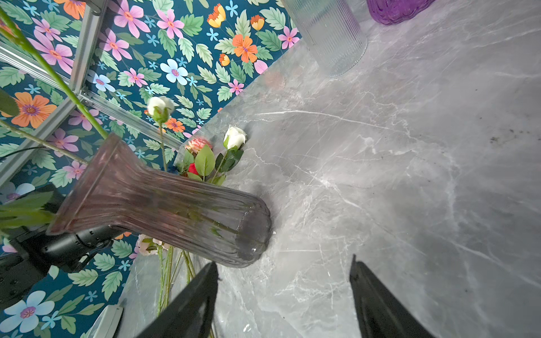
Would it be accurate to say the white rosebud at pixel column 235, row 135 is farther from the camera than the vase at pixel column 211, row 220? yes
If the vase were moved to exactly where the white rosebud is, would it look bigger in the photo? no
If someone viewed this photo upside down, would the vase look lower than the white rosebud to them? no
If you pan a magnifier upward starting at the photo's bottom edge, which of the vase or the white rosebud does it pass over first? the vase
